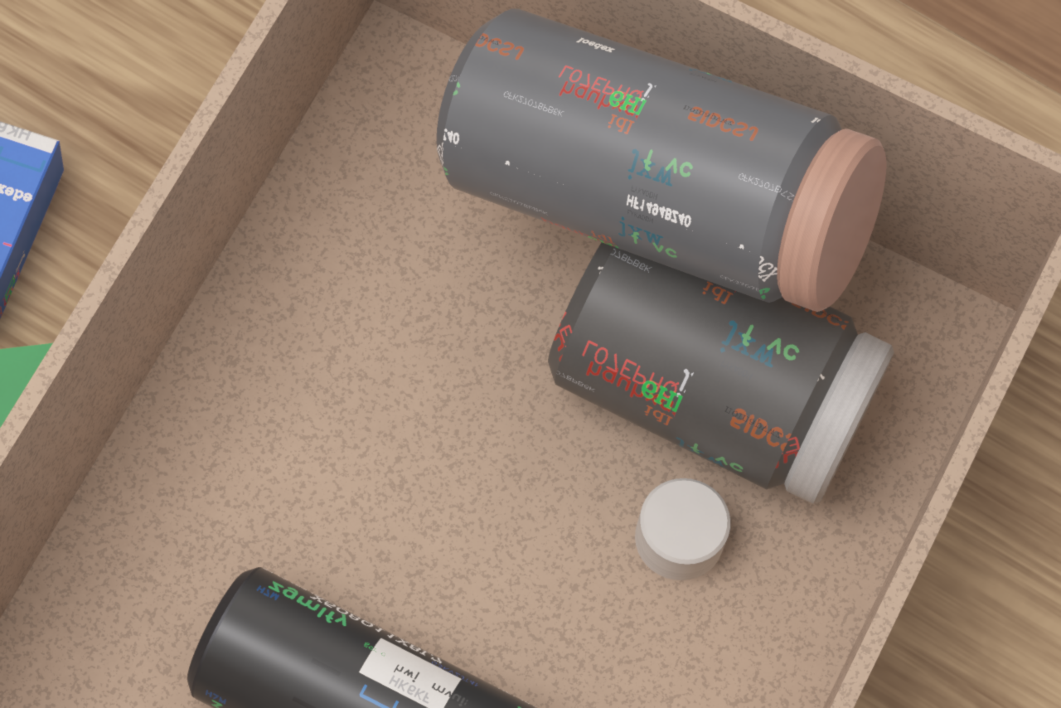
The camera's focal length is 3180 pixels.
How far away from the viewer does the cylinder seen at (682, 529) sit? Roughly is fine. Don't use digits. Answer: one hundred nineteen centimetres
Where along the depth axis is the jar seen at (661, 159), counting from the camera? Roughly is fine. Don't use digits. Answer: one hundred twelve centimetres
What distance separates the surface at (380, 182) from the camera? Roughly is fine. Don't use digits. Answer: one hundred twenty-six centimetres
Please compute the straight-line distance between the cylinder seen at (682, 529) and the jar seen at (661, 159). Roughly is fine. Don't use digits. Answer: fifteen centimetres
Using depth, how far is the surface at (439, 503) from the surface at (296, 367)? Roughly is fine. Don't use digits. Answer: eight centimetres
